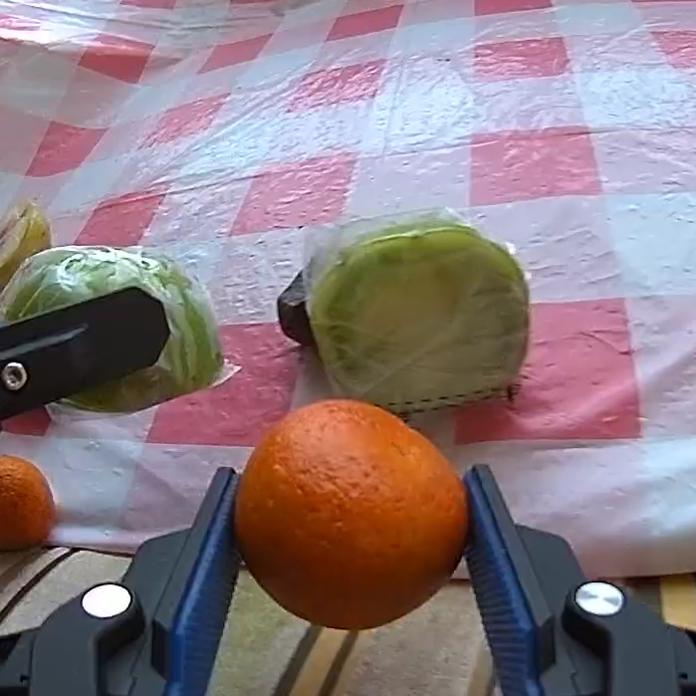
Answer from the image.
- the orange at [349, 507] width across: 4 centimeters
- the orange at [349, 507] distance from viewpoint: 10 centimeters
